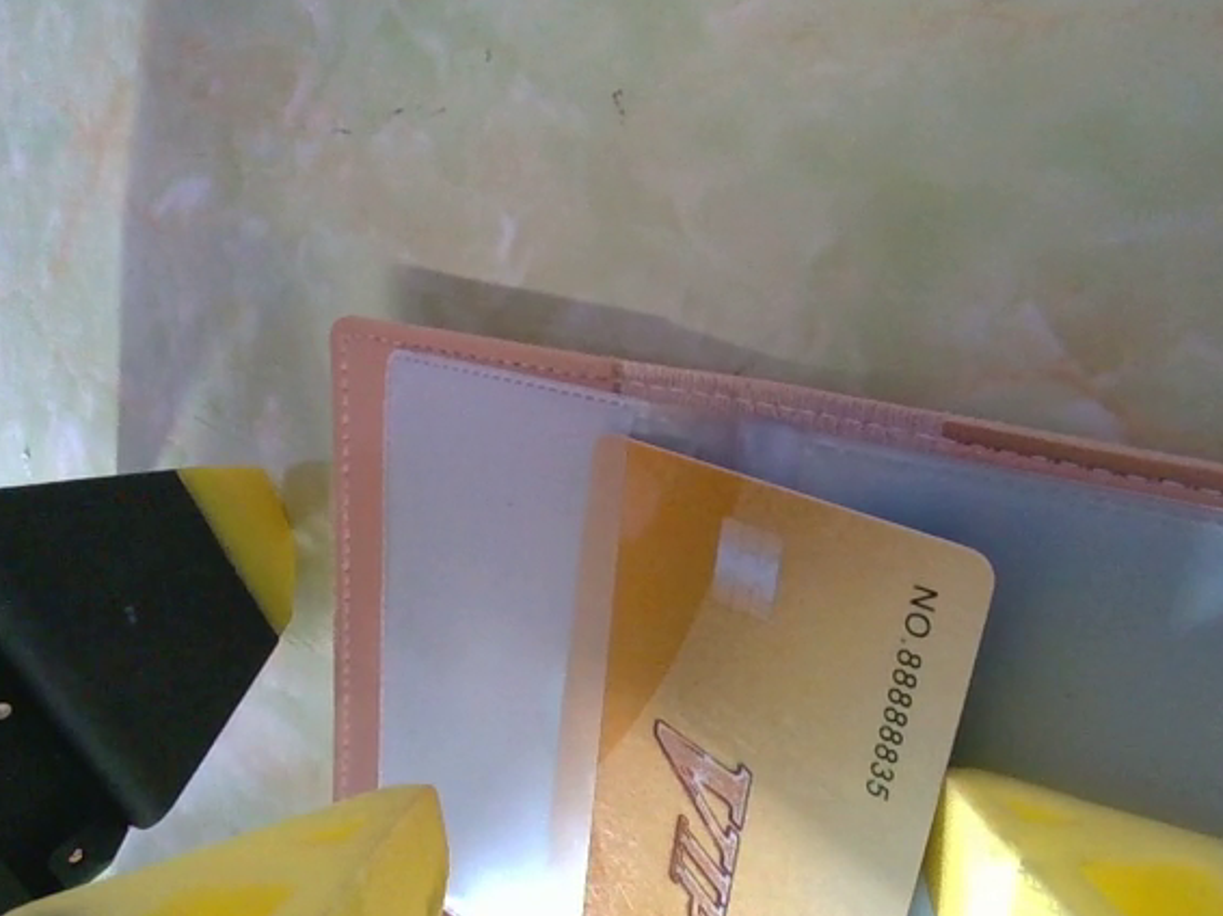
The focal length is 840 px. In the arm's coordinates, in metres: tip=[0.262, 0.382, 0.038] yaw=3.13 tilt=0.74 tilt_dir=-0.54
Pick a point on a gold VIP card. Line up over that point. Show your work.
Gold VIP card: pixel (787, 636)
Where the gripper would land: (751, 773)
Offset right in the image ≈ 0.005 m
Offset up in the image ≈ 0.019 m
Image right, in the arm's axes = (cos(yaw), sin(yaw)) = (cos(3.13), sin(3.13)) = (-1.000, 0.012)
Image up, in the arm's axes = (-sin(yaw), cos(yaw)) = (-0.012, -1.000)
Move = offset right × image right + offset up × image up = 0.005 × (-1.000, 0.012) + 0.019 × (-0.012, -1.000) = (-0.005, -0.019) m
New position = tip + move = (0.262, 0.382) + (-0.005, -0.019) = (0.257, 0.363) m
Distance to move = √((-0.005)² + (-0.019)²) = 0.01965 m
Lined up to begin with (within 0.02 m)? 0.01965 < 0.02, so yes
